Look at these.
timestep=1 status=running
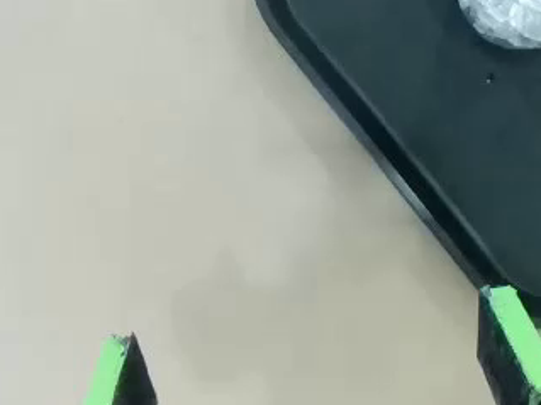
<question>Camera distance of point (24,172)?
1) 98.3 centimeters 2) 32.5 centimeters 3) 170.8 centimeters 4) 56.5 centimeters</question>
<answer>2</answer>
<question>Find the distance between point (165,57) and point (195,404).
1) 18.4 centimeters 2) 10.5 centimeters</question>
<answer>1</answer>
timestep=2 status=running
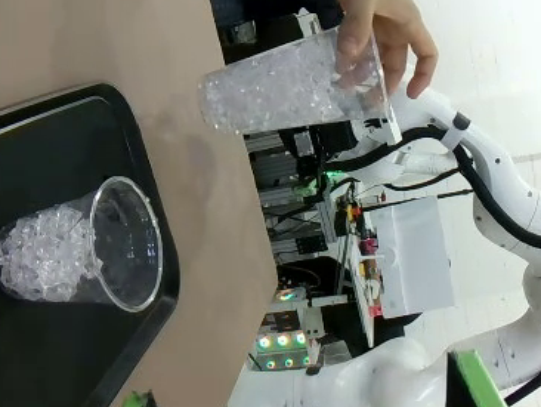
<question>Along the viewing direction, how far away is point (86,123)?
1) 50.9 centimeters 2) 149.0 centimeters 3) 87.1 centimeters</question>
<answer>1</answer>
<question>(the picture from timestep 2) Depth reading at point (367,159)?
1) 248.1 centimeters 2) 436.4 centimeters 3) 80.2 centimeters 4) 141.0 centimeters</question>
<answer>3</answer>
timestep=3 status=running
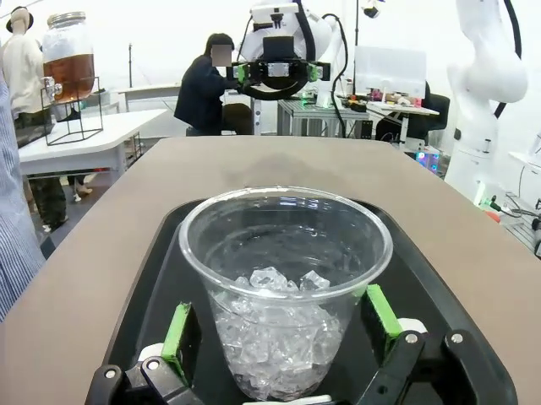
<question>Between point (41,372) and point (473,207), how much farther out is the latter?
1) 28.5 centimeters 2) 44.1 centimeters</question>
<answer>1</answer>
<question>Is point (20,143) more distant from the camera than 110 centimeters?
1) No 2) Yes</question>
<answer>1</answer>
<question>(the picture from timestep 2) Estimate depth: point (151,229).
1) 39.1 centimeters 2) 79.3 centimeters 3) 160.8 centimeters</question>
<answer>1</answer>
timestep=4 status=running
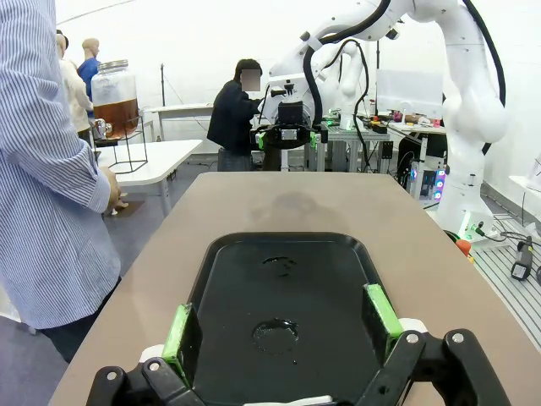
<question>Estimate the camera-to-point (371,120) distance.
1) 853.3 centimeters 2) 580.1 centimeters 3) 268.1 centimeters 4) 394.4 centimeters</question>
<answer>3</answer>
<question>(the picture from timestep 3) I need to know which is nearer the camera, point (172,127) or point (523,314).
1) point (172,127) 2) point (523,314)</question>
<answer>2</answer>
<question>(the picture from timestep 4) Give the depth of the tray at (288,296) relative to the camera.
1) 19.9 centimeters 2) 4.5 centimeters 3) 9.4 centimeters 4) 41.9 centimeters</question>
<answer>4</answer>
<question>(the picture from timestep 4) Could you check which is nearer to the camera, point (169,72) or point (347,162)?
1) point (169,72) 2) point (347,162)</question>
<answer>2</answer>
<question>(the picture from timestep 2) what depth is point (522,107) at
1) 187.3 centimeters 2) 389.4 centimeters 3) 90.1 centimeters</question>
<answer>2</answer>
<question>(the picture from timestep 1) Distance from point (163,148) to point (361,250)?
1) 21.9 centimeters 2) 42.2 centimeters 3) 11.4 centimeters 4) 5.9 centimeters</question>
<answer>3</answer>
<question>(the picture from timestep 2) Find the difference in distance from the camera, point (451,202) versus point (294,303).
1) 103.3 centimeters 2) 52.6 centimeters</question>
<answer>1</answer>
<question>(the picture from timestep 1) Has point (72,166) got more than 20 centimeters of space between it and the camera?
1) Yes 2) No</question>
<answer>1</answer>
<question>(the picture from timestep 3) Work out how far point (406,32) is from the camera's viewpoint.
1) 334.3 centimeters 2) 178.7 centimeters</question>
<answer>1</answer>
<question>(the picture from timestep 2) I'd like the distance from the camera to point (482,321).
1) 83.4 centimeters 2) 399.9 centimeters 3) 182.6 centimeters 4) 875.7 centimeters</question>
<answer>2</answer>
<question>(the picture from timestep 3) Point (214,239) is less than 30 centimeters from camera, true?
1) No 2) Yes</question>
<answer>2</answer>
